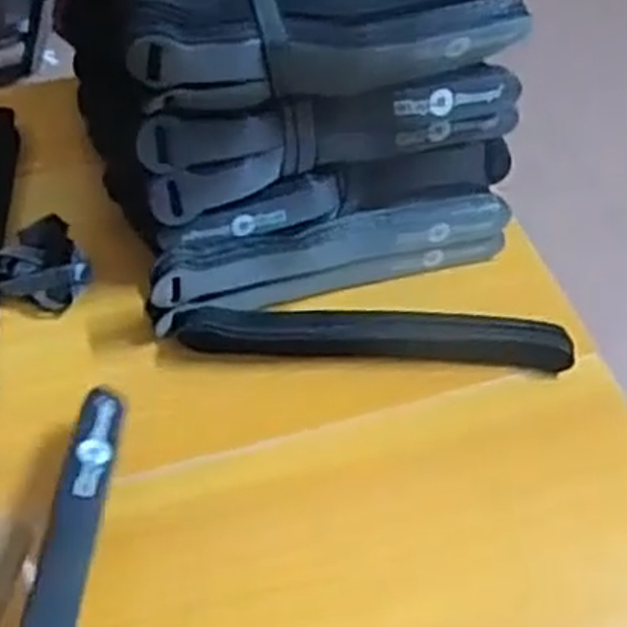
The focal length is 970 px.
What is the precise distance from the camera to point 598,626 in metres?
0.430

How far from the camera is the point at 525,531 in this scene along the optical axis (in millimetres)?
455

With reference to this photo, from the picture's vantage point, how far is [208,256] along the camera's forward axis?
1.597 feet

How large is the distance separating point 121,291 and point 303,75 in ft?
0.537

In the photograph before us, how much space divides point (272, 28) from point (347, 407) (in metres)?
0.198

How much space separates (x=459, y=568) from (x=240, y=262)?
0.602 ft

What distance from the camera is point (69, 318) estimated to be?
51.9cm

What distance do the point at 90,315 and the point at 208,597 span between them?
173mm

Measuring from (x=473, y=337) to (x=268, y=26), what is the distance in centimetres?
18.9

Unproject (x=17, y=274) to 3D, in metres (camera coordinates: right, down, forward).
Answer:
(-0.158, -0.021, 0.513)

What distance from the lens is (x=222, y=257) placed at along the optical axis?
487mm

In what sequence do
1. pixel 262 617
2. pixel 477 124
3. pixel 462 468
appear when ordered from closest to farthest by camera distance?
1. pixel 262 617
2. pixel 462 468
3. pixel 477 124

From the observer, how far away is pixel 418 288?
543mm

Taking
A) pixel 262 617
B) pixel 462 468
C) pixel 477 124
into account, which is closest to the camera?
pixel 262 617

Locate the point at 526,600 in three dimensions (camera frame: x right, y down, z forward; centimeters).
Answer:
(9.6, 12.9, 43.7)

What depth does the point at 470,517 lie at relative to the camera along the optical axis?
460mm

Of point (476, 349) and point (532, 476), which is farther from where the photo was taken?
point (476, 349)

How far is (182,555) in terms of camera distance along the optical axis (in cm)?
43.7

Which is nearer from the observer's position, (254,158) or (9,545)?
(9,545)

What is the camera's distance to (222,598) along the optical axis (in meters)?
0.430

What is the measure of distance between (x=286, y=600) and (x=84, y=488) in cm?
10.5

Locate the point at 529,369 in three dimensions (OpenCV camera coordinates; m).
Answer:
(0.114, 0.030, 0.515)

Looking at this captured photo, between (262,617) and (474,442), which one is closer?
(262,617)
